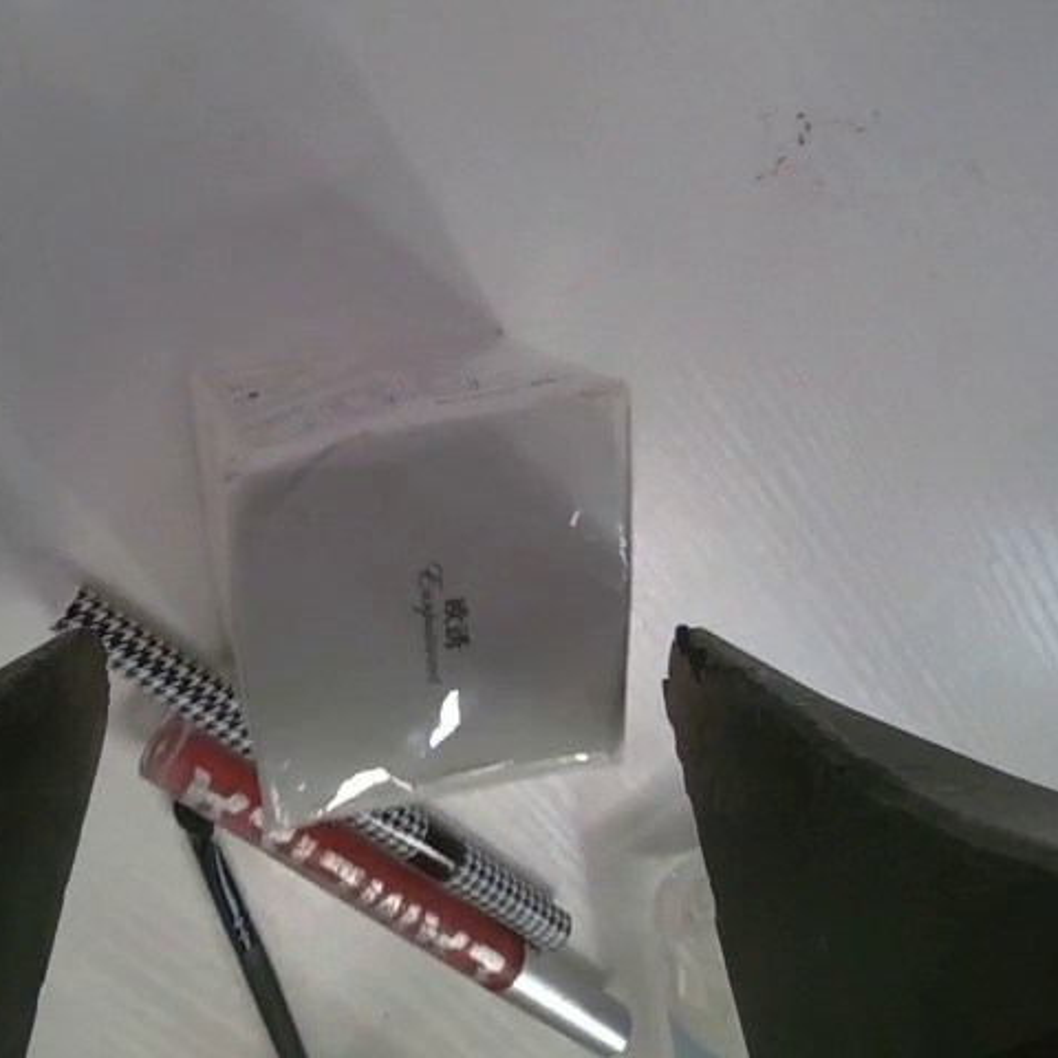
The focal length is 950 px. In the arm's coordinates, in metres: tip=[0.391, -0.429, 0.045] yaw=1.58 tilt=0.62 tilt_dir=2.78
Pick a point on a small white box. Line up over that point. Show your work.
Small white box: at (413, 479)
Going straight down, the gripper lands at: (384, 645)
Error right in the picture ≈ -0.001 m
Error up in the picture ≈ 0.032 m
Picture right, in the arm's axes = (cos(yaw), sin(yaw)) = (cos(1.58), sin(1.58)) = (-0.009, 1.000)
Picture up, in the arm's axes = (-sin(yaw), cos(yaw)) = (-1.000, -0.009)
Move = error right × picture right + error up × picture up = -0.001 × (-0.009, 1.000) + 0.032 × (-1.000, -0.009) = (-0.032, -0.001) m
Target = tip + move = (0.391, -0.429) + (-0.032, -0.001) = (0.359, -0.430) m
Distance to move = √((-0.032)² + (-0.001)²) = 0.032 m
Lined up before the move (within 0.02 m)? 0.032 ≥ 0.02, so no
